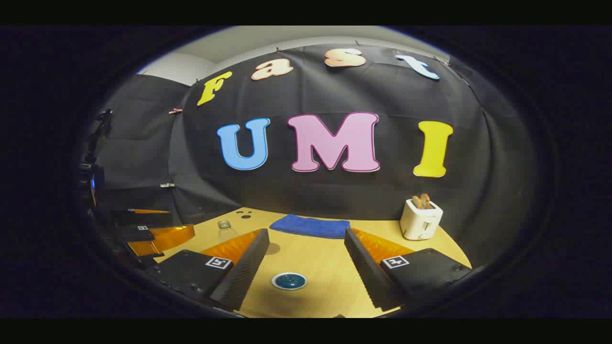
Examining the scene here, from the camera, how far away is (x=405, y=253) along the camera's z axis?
0.08 m

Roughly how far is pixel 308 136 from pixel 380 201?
18.24 inches

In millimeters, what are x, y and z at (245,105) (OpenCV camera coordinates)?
(-329, -423, 678)

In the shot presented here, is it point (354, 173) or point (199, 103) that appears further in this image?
point (199, 103)

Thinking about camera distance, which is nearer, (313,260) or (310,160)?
(313,260)

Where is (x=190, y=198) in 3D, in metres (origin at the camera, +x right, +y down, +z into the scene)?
(-0.789, 0.176, 0.795)

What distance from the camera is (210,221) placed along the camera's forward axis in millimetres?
663

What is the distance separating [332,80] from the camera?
55.3 centimetres

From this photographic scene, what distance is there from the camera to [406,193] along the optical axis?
590 millimetres

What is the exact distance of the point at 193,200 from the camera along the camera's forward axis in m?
0.81

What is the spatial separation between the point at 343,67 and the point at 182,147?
110.4cm

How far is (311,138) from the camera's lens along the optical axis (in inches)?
25.01

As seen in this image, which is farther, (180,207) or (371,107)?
(180,207)

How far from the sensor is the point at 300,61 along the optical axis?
55.9 centimetres

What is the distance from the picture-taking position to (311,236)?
2.034 ft

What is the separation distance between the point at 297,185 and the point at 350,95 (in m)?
0.53

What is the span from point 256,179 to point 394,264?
0.77 metres
